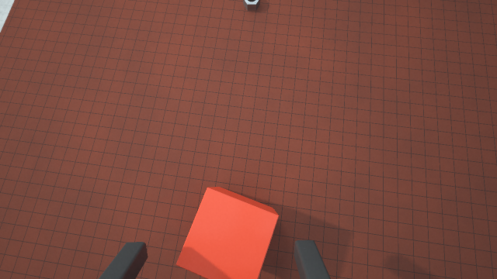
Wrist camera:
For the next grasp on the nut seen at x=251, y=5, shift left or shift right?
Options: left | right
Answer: right
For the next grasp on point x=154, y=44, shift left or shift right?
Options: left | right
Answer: left
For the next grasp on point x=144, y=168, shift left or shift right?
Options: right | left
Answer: left
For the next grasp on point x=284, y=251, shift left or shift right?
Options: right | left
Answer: right
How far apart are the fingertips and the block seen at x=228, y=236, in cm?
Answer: 1.3 centimetres
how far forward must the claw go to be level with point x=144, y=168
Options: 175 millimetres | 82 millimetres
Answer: 82 millimetres
